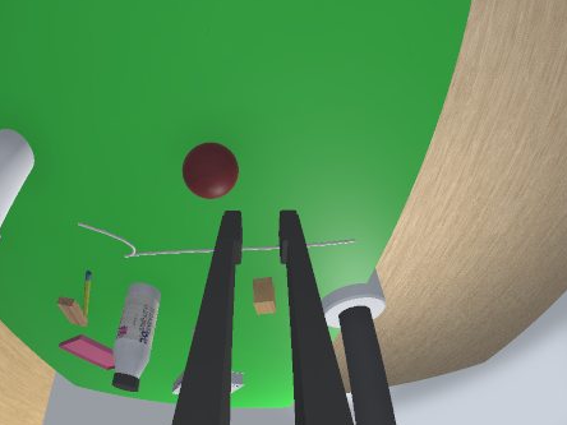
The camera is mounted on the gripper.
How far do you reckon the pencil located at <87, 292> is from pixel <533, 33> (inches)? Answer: I get 70.7 inches.
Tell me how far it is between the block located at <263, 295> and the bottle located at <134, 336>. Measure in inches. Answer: Just about 6.1 inches.
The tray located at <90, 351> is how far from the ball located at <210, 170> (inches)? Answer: Close to 22.7 inches.
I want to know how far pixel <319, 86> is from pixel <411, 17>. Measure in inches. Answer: About 3.4 inches apart.
